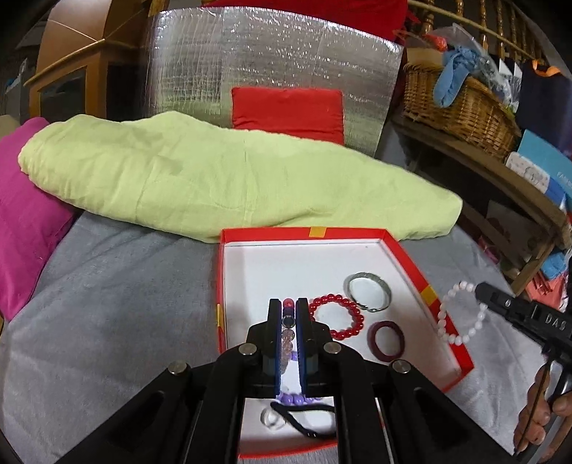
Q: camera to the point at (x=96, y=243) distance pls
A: 250 mm
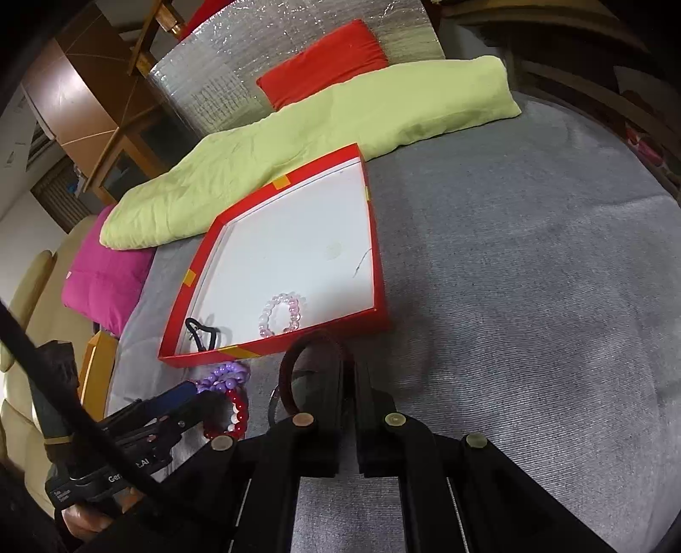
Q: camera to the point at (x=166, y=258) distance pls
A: 487 mm
